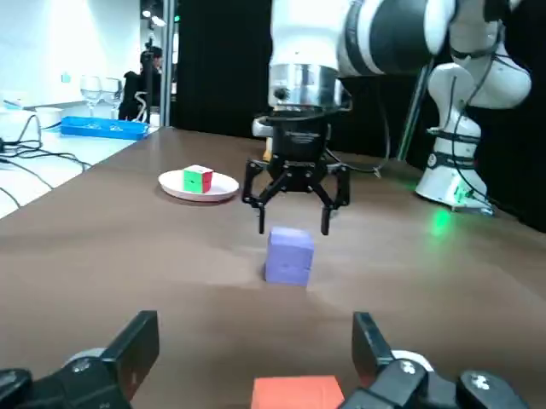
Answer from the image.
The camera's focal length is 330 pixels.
how far away is the spot at pixel (519, 364) from the camera in this shot
Tell me briefly.
About 384 millimetres from the camera.
distance camera the spot at pixel (76, 204)
Tell me briefly.
Somewhere near 607 millimetres.
Is the spot at pixel (450, 369) less than 270 millimetres from the camera? Yes or no?
No
How much further from the camera does the spot at pixel (255, 83) appear to be than the spot at pixel (343, 281)? Tell me briefly.
Depth difference is 987 millimetres.
How much distance separates the camera from the spot at pixel (137, 192)? Tell me briefly.
707 millimetres, roughly.
